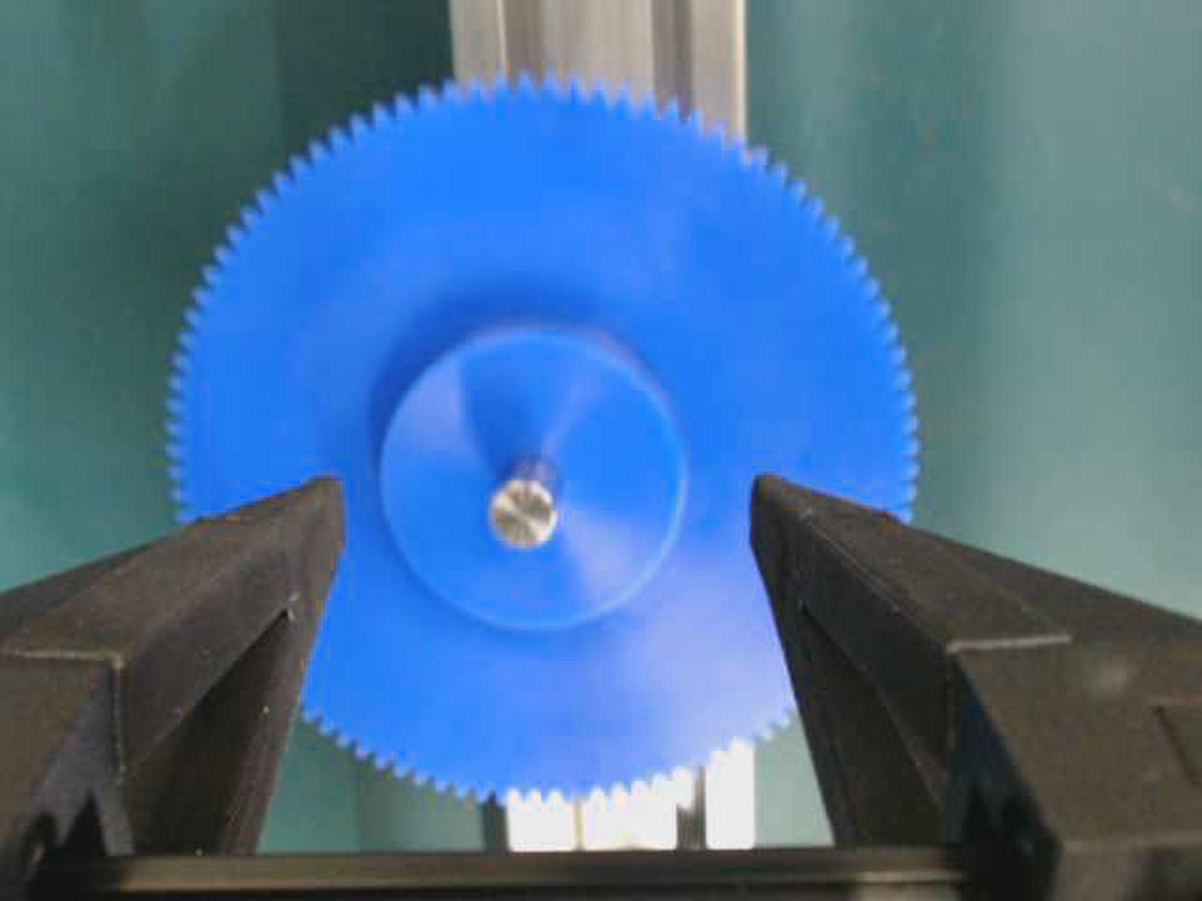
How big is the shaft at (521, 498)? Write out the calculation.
Physical size ≈ 1.6 cm
Edges: (517, 464), (528, 548)
Apparent size = √((528 - 517)² + (548 - 464)²) = 85 px
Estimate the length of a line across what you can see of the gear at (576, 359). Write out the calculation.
Physical size ≈ 15.1 cm
Edges: (348, 748), (713, 128)
Apparent size = √((713 - 348)² + (748 - 128)²) = 719 px
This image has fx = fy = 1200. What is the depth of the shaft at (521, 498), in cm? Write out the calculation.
Depth = focal length × physical size / apparent size = 1200 × 1.6 / 85 = 22.6 cm
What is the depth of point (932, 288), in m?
0.278
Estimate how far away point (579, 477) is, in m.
0.232
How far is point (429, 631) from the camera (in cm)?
24.9
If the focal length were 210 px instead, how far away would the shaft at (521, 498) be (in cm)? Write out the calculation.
Depth = focal length × physical size / apparent size = 210 × 1.6 / 85 = 4.0 cm
